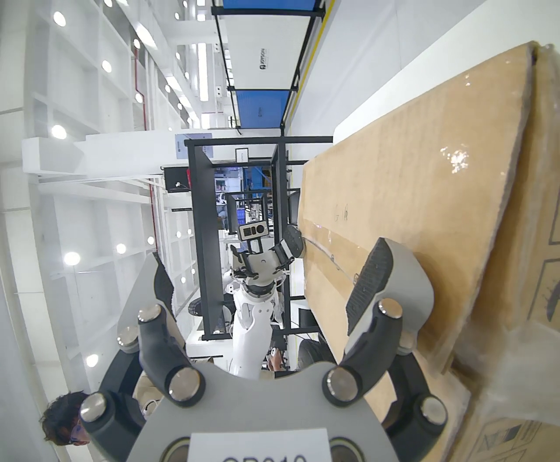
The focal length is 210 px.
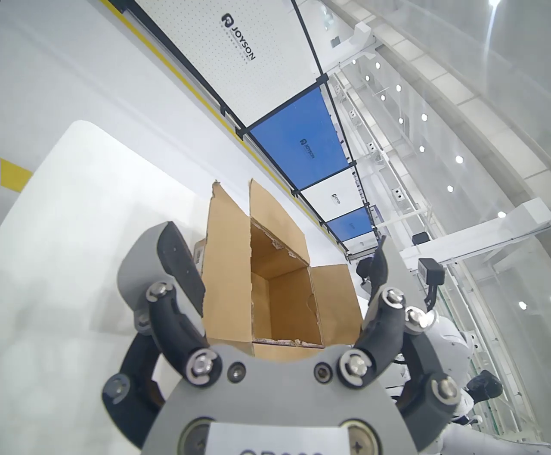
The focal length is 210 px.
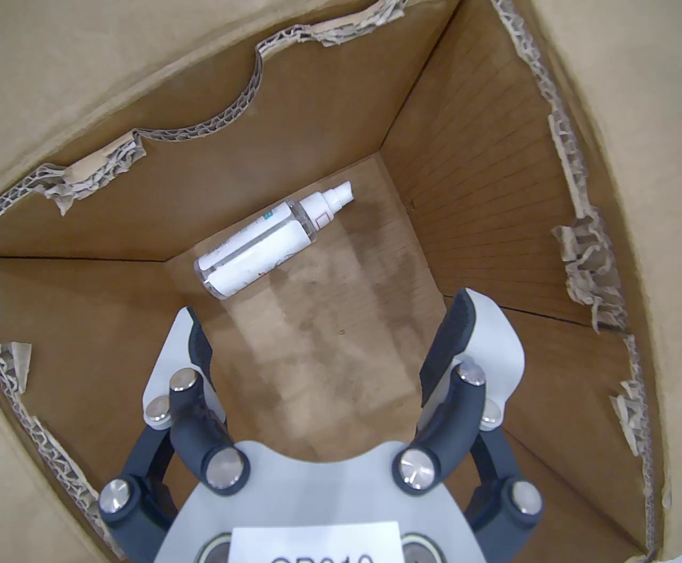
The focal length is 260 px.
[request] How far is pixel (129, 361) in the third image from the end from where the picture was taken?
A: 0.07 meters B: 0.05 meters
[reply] A
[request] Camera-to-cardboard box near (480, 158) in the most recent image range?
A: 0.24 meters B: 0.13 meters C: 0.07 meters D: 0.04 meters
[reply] B
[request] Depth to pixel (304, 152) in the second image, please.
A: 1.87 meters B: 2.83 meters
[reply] B
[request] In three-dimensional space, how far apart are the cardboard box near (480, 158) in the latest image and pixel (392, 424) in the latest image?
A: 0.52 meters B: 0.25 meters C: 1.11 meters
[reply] B
